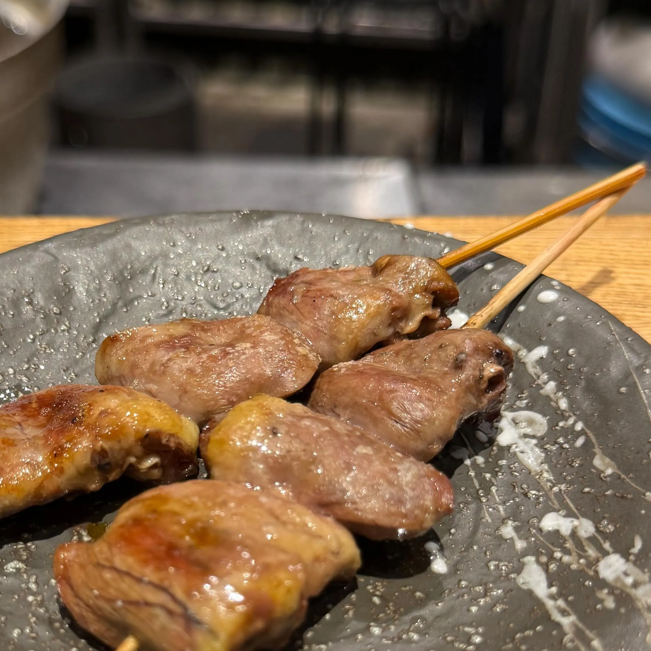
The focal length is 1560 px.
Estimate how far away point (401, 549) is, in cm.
28.0
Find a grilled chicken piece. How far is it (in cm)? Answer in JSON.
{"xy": [203, 578], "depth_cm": 24.8}
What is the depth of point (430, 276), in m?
0.312
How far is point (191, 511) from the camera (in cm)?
26.1
